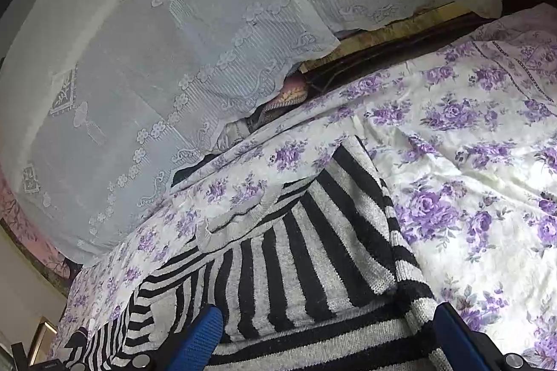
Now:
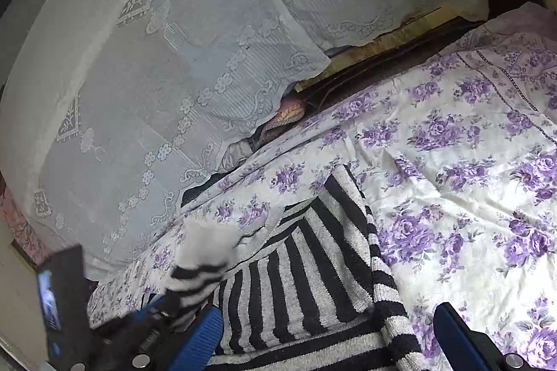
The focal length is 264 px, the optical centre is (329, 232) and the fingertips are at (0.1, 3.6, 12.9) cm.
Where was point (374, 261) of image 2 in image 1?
[394, 236]
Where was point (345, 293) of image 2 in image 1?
[358, 272]
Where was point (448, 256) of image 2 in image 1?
[476, 234]
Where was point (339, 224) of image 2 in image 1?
[349, 197]
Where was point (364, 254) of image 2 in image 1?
[381, 227]
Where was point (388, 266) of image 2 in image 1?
[407, 243]
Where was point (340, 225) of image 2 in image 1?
[351, 198]
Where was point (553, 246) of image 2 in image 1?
out of view
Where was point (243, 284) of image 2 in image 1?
[233, 264]
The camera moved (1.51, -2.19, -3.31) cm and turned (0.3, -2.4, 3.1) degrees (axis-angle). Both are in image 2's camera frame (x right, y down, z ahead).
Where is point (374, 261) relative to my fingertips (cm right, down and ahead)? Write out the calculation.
Same point in image 1: (394, 236)
Lens distortion: small
Corrected for the turn = (394, 236) rotated by (-0.3, 2.4, -3.1) degrees = (406, 234)
Disparity in x = 406 - 374 = 32 px
Pixels from centre = 406 - 329 = 77 px
Depth = (focal length · move right - pixels from centre · move ahead) / disparity = (264 · 1.51 - 77 · (-3.31)) / 32 = (398.64 - (-254.87)) / 32 = 653.51 / 32 = 20.4 cm
Right of the camera = (x - centre x) · depth / focal length = (374 - 329) · 20.4 / 264 = 3.5 cm
Down from the camera = (y - centre y) · depth / focal length = (261 - 232) · 20.4 / 264 = 2.2 cm
Offset = (right, down, depth) - fingertips = (3.5, 2.2, 20.4) - (0.1, 3.6, 12.9) = (3.4, -1.4, 7.5) cm
Is that point where the fingertips would close? no
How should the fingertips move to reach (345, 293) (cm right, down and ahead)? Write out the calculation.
Same point in image 1: (358, 272)
Lens distortion: small
Corrected for the turn = (358, 272) rotated by (-0.3, 2.4, -3.1) degrees = (371, 272)
Disparity in x = 371 - 345 = 26 px
Pixels from centre = 371 - 329 = 42 px
Depth = (focal length · move right - pixels from centre · move ahead) / disparity = (264 · 1.51 - 42 · (-3.31)) / 26 = (398.64 - (-139.02)) / 26 = 537.66 / 26 = 20.7 cm
Right of the camera = (x - centre x) · depth / focal length = (345 - 329) · 20.7 / 264 = 1.3 cm
Down from the camera = (y - centre y) · depth / focal length = (293 - 232) · 20.7 / 264 = 4.8 cm
Offset = (right, down, depth) - fingertips = (1.3, 4.8, 20.7) - (0.1, 3.6, 12.9) = (1.2, 1.2, 7.8) cm
Is that point where the fingertips would close? no
